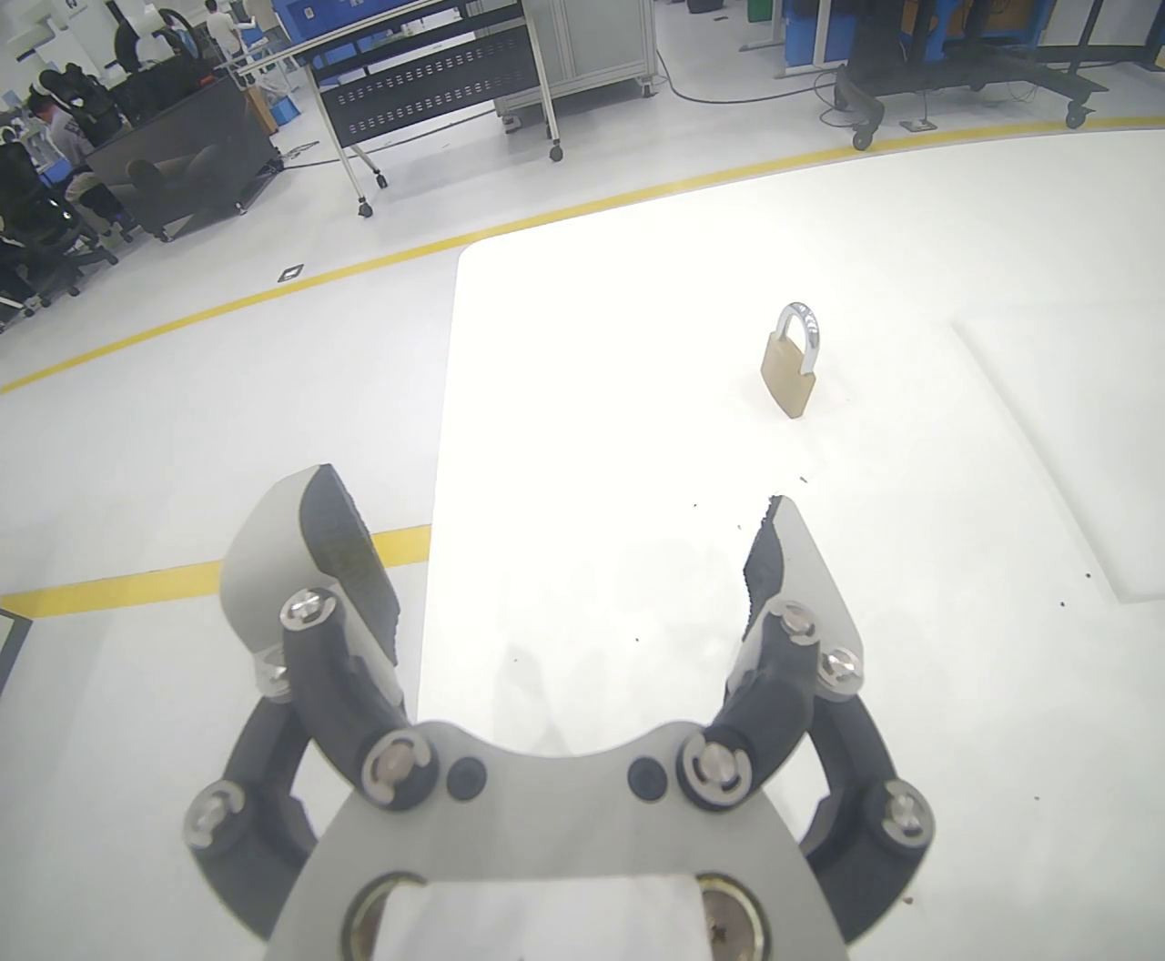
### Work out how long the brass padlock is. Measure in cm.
From one end to the other, the brass padlock is roughly 6.5 cm.

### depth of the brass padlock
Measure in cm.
The distance between the camera and the brass padlock comes out to 25.9 cm.

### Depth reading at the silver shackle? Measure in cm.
The distance between the camera and the silver shackle comes out to 23.6 cm.

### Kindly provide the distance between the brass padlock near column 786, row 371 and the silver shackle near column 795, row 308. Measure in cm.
Between the brass padlock near column 786, row 371 and the silver shackle near column 795, row 308, the distance is 3.8 cm.

